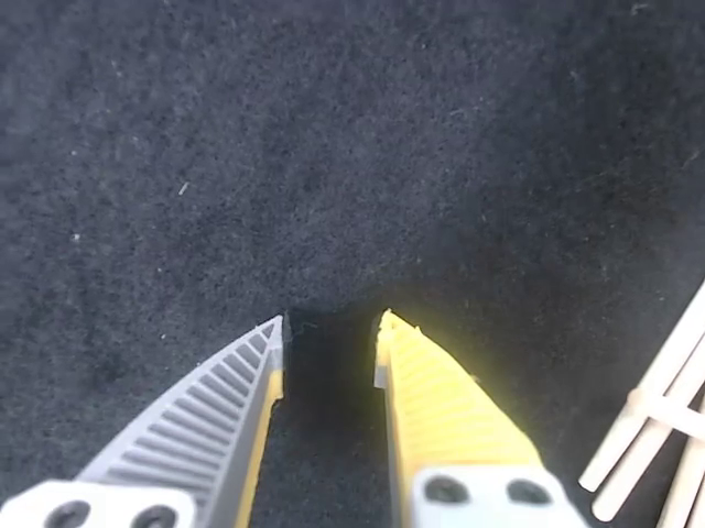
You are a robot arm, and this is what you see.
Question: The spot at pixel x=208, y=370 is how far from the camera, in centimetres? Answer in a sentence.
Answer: Measured from the camera, the spot at pixel x=208, y=370 is 10.0cm away.

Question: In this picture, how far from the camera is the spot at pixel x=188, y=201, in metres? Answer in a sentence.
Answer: The spot at pixel x=188, y=201 appears at a camera distance of 0.113m.

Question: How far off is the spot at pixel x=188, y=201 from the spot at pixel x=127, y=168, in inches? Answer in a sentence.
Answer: A straight line from the spot at pixel x=127, y=168 to the spot at pixel x=188, y=201 would be 0.6in long.

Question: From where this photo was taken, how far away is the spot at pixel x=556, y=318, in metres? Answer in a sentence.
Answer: From where the picture was taken, the spot at pixel x=556, y=318 is about 0.123m away.

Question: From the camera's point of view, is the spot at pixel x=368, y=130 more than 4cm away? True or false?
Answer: True.

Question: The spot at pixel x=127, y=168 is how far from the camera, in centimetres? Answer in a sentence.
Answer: From the lens, the spot at pixel x=127, y=168 is about 11.1cm away.

